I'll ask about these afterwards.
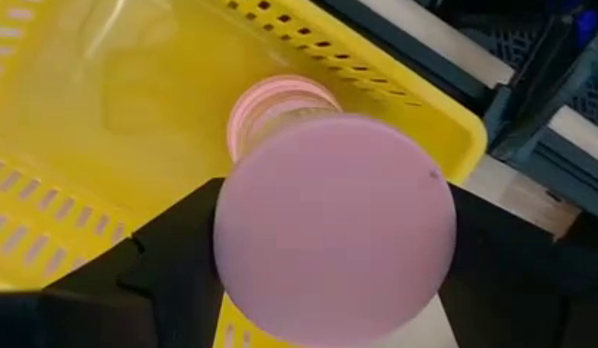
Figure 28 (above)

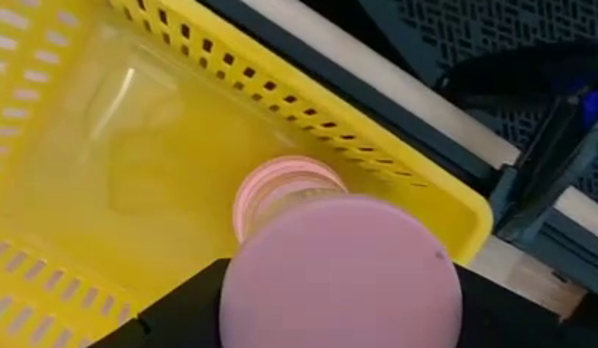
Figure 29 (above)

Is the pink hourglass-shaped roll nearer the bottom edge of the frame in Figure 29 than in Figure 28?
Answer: Yes
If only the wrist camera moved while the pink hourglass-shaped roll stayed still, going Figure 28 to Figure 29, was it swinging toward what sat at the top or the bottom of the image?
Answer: The top
